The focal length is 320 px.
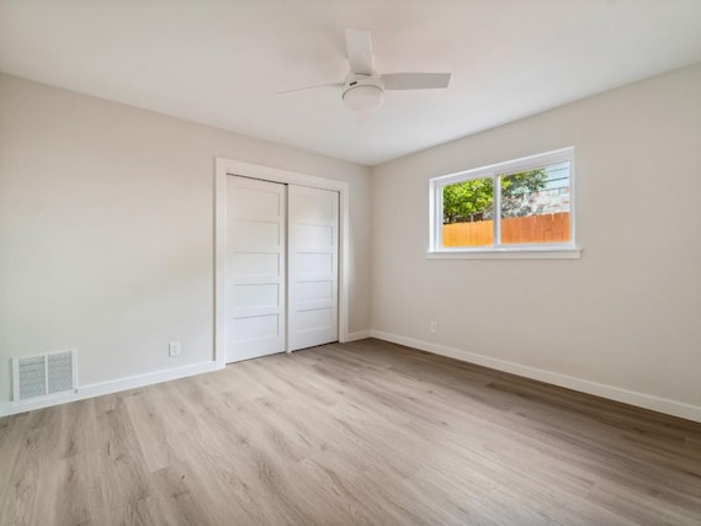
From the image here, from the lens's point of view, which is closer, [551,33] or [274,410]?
[551,33]

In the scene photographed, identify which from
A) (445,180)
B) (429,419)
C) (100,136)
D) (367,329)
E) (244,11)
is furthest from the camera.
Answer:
(367,329)

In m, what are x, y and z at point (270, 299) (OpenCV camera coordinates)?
(-0.94, 0.44, 3.85)

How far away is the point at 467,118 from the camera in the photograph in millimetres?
3070

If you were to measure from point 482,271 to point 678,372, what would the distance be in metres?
1.63

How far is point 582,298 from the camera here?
270 cm

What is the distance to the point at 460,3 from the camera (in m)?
1.70

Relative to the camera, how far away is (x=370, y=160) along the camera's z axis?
175 inches

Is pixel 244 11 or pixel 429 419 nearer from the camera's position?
pixel 244 11

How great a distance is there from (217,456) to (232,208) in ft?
7.90

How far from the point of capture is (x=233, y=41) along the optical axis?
6.62ft

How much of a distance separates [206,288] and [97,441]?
4.96ft

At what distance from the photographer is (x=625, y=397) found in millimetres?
2477

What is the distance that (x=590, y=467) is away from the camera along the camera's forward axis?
1727 millimetres

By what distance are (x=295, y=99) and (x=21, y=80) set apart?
2.00 metres

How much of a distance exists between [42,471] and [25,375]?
1.05 meters

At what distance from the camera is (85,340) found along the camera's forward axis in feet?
8.77

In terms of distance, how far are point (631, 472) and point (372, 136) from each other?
3325 mm

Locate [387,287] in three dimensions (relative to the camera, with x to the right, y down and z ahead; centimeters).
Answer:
(52, 35, 452)

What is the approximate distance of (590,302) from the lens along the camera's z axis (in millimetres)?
2655

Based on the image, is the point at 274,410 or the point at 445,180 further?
the point at 445,180

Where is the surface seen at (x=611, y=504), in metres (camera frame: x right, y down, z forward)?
(1.20, 1.11, 1.47)

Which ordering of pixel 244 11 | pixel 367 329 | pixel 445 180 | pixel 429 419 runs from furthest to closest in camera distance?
pixel 367 329, pixel 445 180, pixel 429 419, pixel 244 11
